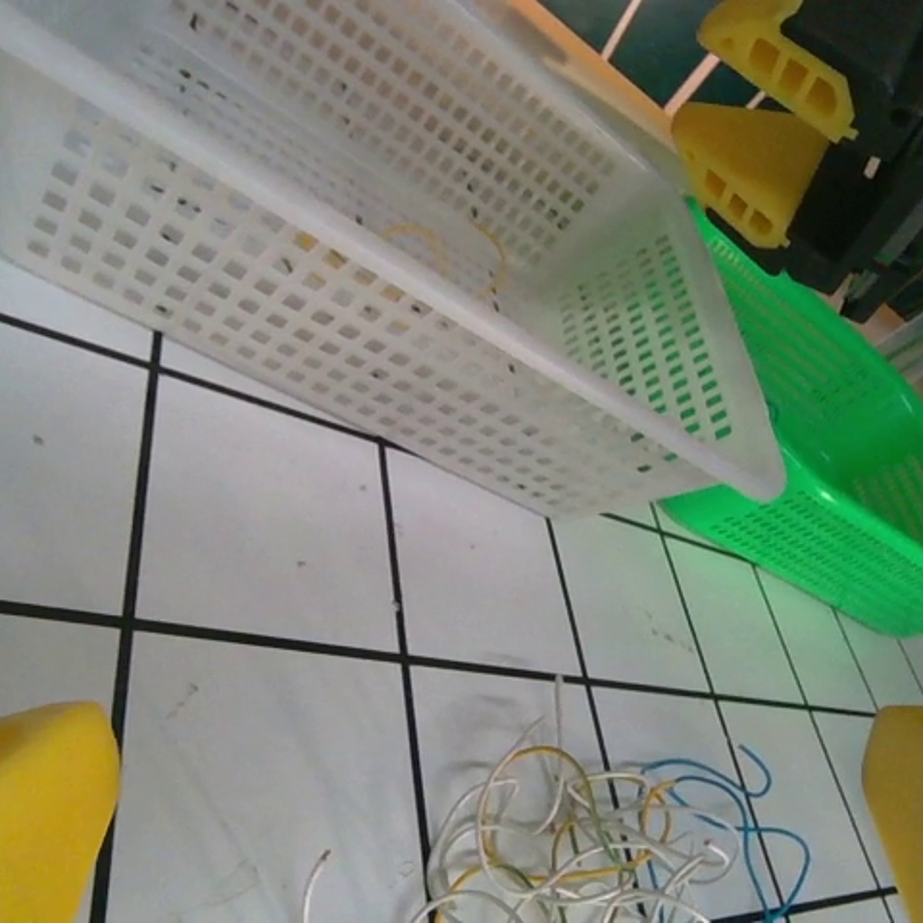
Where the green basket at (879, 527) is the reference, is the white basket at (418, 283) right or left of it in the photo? left
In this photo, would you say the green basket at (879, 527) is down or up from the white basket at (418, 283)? down
